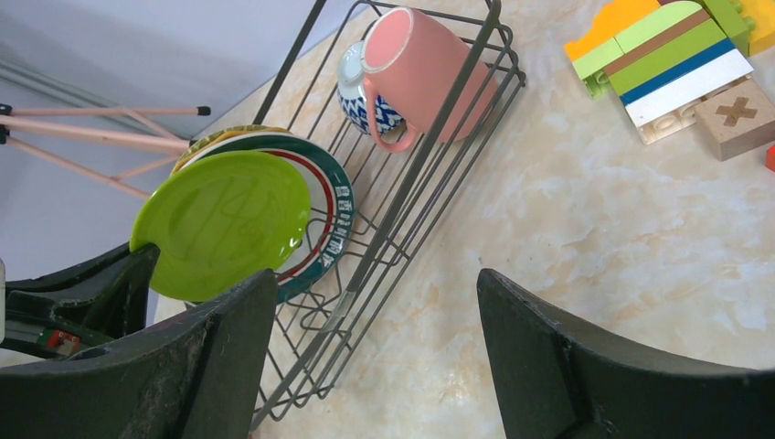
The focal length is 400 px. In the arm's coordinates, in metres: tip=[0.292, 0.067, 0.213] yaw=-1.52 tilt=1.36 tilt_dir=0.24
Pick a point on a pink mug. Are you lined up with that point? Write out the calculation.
Pink mug: pixel (415, 54)
Where the gripper would land if it went straight down: (559, 334)
Error right in the picture ≈ -0.027 m
Error up in the picture ≈ 0.190 m
Picture right, in the arm's axes = (cos(yaw), sin(yaw)) = (cos(-1.52), sin(-1.52)) = (0.051, -0.999)
Picture up, in the arm's axes = (-sin(yaw), cos(yaw)) = (0.999, 0.051)
Move = error right · picture right + error up · picture up = -0.027 · (0.051, -0.999) + 0.190 · (0.999, 0.051) = (0.188, 0.037) m
Target = tip + move = (0.292, 0.067) + (0.188, 0.037) = (0.480, 0.104) m
Length of the move = √(0.188² + 0.037²) = 0.192 m
Lined up (within 0.02 m)? 0.192 ≥ 0.02, so no
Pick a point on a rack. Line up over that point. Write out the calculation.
Rack: pixel (405, 183)
Where the gripper would land if it went straight down: (559, 334)
Error right in the picture ≈ -0.058 m
Error up in the picture ≈ 0.102 m
Picture right, in the arm's axes = (cos(yaw), sin(yaw)) = (cos(-1.52), sin(-1.52)) = (0.051, -0.999)
Picture up, in the arm's axes = (-sin(yaw), cos(yaw)) = (0.999, 0.051)
Move = error right · picture right + error up · picture up = -0.058 · (0.051, -0.999) + 0.102 · (0.999, 0.051) = (0.099, 0.063) m
Target = tip + move = (0.292, 0.067) + (0.099, 0.063) = (0.391, 0.130) m
Length of the move = √(0.099² + 0.063²) = 0.117 m
Lined up already (within 0.02 m)? 0.117 ≥ 0.02, so no
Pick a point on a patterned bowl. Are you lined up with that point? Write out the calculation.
Patterned bowl: pixel (351, 95)
Where the gripper would land if it went straight down: (559, 334)
Error right in the picture ≈ -0.147 m
Error up in the picture ≈ 0.253 m
Picture right, in the arm's axes = (cos(yaw), sin(yaw)) = (cos(-1.52), sin(-1.52)) = (0.051, -0.999)
Picture up, in the arm's axes = (-sin(yaw), cos(yaw)) = (0.999, 0.051)
Move = error right · picture right + error up · picture up = -0.147 · (0.051, -0.999) + 0.253 · (0.999, 0.051) = (0.245, 0.160) m
Target = tip + move = (0.292, 0.067) + (0.245, 0.160) = (0.537, 0.227) m
Length of the move = √(0.245² + 0.160²) = 0.293 m
Lined up (within 0.02 m)? 0.293 ≥ 0.02, so no
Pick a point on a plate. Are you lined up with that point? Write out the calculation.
Plate: pixel (224, 215)
Where the gripper would land if it went straight down: (559, 334)
Error right in the picture ≈ -0.214 m
Error up in the picture ≈ 0.103 m
Picture right, in the arm's axes = (cos(yaw), sin(yaw)) = (cos(-1.52), sin(-1.52)) = (0.051, -0.999)
Picture up, in the arm's axes = (-sin(yaw), cos(yaw)) = (0.999, 0.051)
Move = error right · picture right + error up · picture up = -0.214 · (0.051, -0.999) + 0.103 · (0.999, 0.051) = (0.092, 0.219) m
Target = tip + move = (0.292, 0.067) + (0.092, 0.219) = (0.384, 0.286) m
Length of the move = √(0.092² + 0.219²) = 0.238 m
Lined up (within 0.02 m)? 0.238 ≥ 0.02, so no
